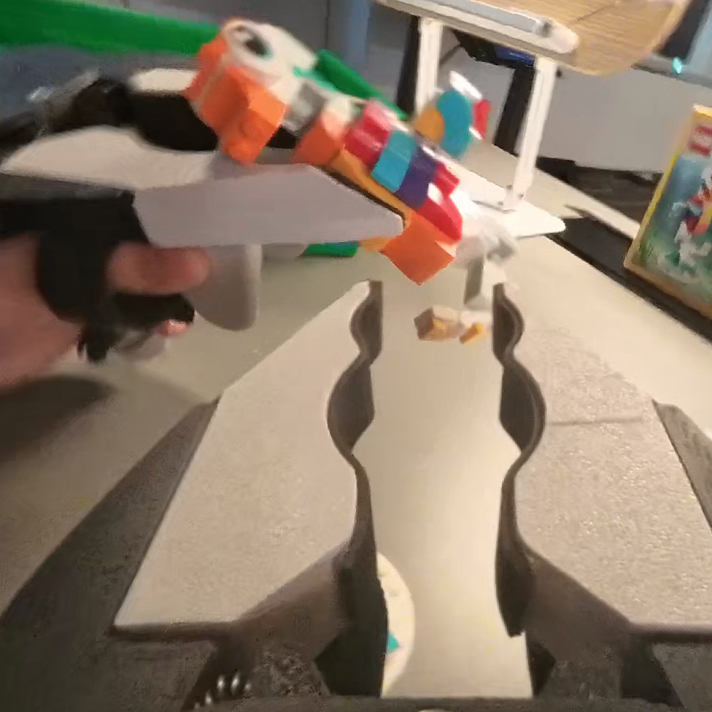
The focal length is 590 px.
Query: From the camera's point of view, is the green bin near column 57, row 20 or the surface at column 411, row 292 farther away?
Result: green bin near column 57, row 20
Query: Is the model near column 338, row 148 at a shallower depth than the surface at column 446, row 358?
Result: Yes.
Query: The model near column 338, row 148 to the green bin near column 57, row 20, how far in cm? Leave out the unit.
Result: 42.1
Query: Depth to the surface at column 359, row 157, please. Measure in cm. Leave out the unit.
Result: 15.1
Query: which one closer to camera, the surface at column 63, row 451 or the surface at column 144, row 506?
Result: surface at column 144, row 506
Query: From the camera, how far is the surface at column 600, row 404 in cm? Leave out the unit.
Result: 9.0
